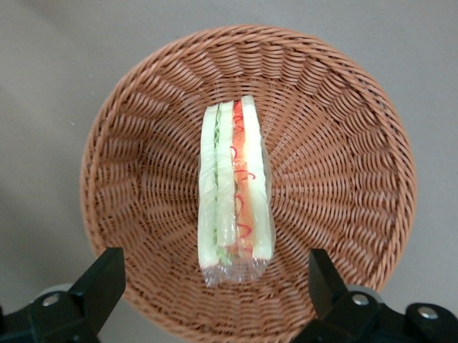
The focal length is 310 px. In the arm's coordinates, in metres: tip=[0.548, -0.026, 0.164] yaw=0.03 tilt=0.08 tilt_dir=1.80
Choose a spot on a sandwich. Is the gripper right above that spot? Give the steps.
Sandwich: pixel (233, 189)
Spot straight below the gripper: (224, 227)
Error right in the image ≈ 0.006 m
Error up in the image ≈ 0.022 m
Image right, in the arm's axes = (cos(yaw), sin(yaw)) = (cos(0.03), sin(0.03)) = (1.000, 0.030)
Image up, in the arm's axes = (-sin(yaw), cos(yaw)) = (-0.030, 1.000)
Move = error right · image right + error up · image up = 0.006 · (1.000, 0.030) + 0.022 · (-0.030, 1.000) = (0.005, 0.022) m
New position = tip + move = (0.548, -0.026) + (0.005, 0.022) = (0.553, -0.004) m
Length of the move = √(0.005² + 0.022²) = 0.023 m
Lined up (within 0.02 m)? 0.023 ≥ 0.02, so no
